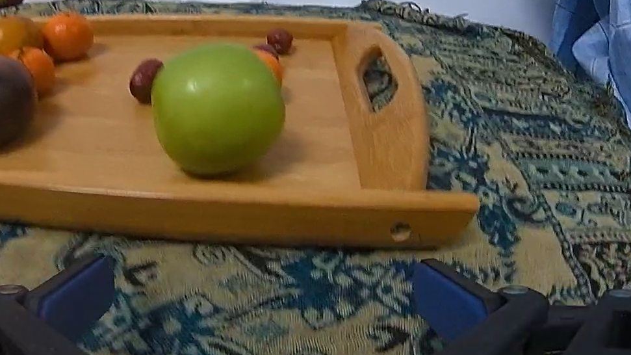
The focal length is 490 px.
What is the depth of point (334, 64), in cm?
35.8
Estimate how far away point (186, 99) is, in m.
0.197
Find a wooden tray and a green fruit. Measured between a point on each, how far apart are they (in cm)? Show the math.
Wooden tray: pixel (344, 171), depth ≈ 23.2 cm
Green fruit: pixel (218, 105), depth ≈ 19.5 cm
Difference across the image ≈ 6.4 cm
Depth difference = 23.2 - 19.5 = 3.7 cm
Total distance = √(difference across the image² + depth difference²) = √(6.4² + 3.7²) = 7.4 cm
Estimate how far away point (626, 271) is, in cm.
18.0
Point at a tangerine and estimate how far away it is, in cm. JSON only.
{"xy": [66, 34], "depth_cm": 34.0}
